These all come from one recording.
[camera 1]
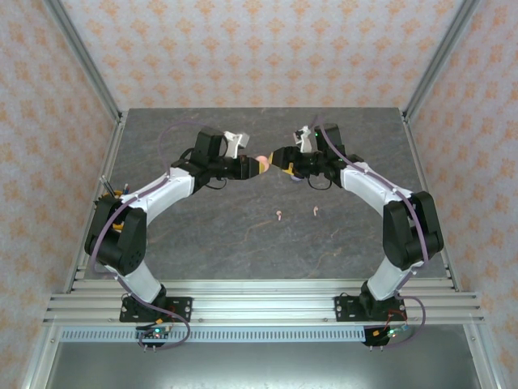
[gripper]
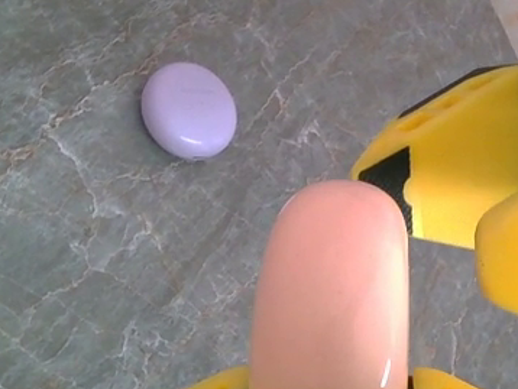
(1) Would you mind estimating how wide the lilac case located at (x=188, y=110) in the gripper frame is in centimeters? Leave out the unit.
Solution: 4.9
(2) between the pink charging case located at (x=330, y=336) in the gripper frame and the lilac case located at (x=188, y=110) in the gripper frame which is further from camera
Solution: lilac case
